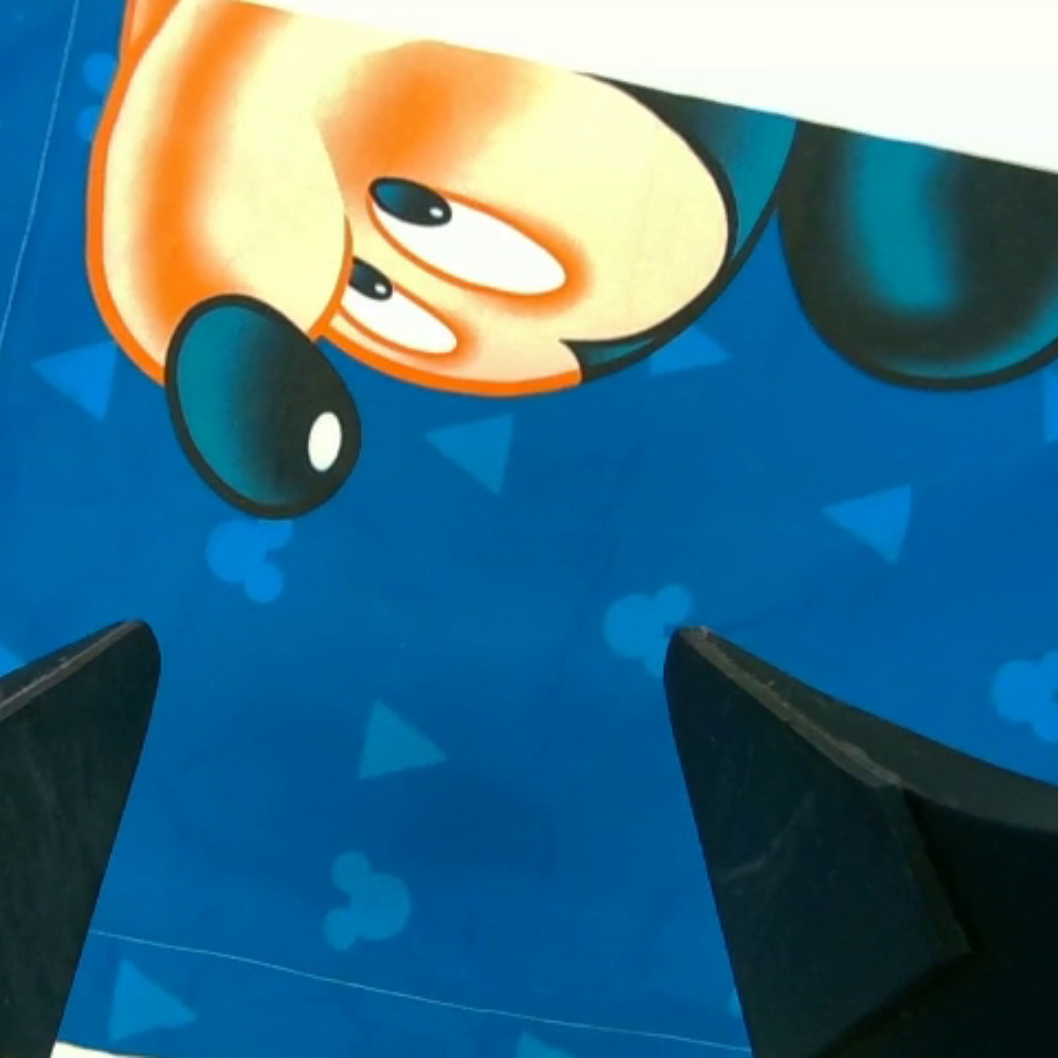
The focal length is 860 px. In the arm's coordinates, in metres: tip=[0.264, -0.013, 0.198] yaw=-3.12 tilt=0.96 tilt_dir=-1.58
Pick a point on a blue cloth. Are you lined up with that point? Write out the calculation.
Blue cloth: at (411, 838)
Going straight down, the gripper lands at: (408, 621)
Gap right in the image ≈ 0.001 m
Gap up in the image ≈ -0.082 m
Image right, in the arm's axes = (cos(yaw), sin(yaw)) = (cos(-3.12), sin(-3.12)) = (-1.000, -0.022)
Image up, in the arm's axes = (-sin(yaw), cos(yaw)) = (0.022, -1.000)
Move = gap right × image right + gap up × image up = 0.001 × (-1.000, -0.022) + (-0.082) × (0.022, -1.000) = (-0.003, 0.082) m
New position = tip + move = (0.264, -0.013) + (-0.003, 0.082) = (0.261, 0.069) m
Length of the move = √((-0.003)² + 0.082²) = 0.082 m
Lined up (within 0.02 m)? 0.082 ≥ 0.02, so no
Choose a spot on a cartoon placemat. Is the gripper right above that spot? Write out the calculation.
Cartoon placemat: at (415, 373)
Going straight down, the gripper lands at: (408, 621)
Gap right in the image ≈ 0.001 m
Gap up in the image ≈ 0.095 m
Image right, in the arm's axes = (cos(yaw), sin(yaw)) = (cos(-3.12), sin(-3.12)) = (-1.000, -0.022)
Image up, in the arm's axes = (-sin(yaw), cos(yaw)) = (0.022, -1.000)
Move = gap right × image right + gap up × image up = 0.001 × (-1.000, -0.022) + 0.095 × (0.022, -1.000) = (0.001, -0.095) m
New position = tip + move = (0.264, -0.013) + (0.001, -0.095) = (0.265, -0.108) m
Length of the move = √(0.001² + (-0.095)²) = 0.095 m
Lined up (within 0.02 m)? 0.095 ≥ 0.02, so no
